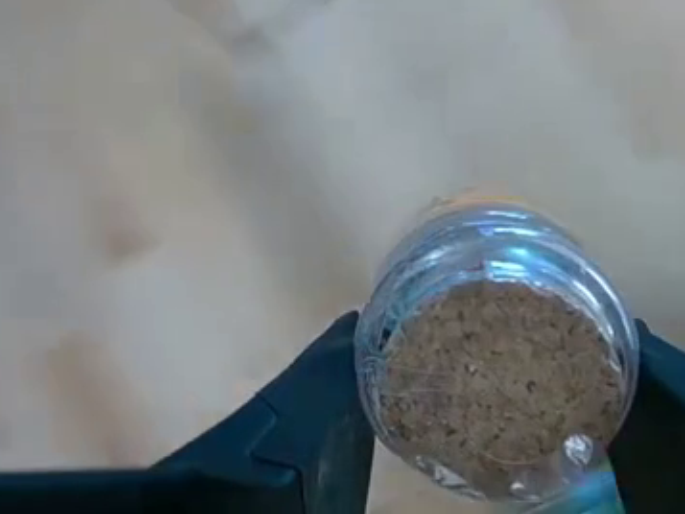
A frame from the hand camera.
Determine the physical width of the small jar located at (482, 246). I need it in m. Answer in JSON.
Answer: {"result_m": 0.036}
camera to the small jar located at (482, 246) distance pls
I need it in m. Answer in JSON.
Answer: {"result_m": 0.085}
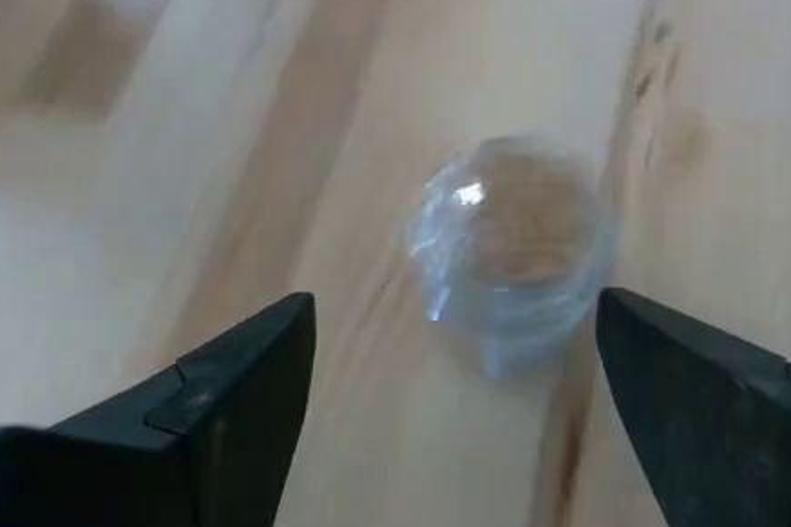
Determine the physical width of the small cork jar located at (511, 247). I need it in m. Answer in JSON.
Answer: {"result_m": 0.056}
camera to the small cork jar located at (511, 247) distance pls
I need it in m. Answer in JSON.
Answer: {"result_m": 0.161}
